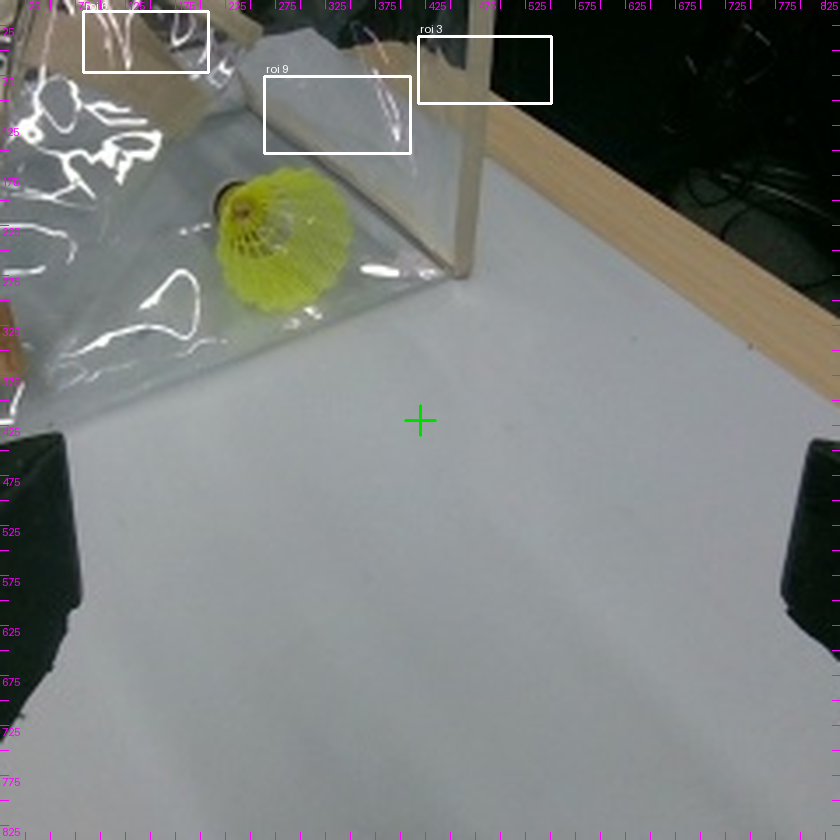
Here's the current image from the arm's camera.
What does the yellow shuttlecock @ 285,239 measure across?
65 mm.
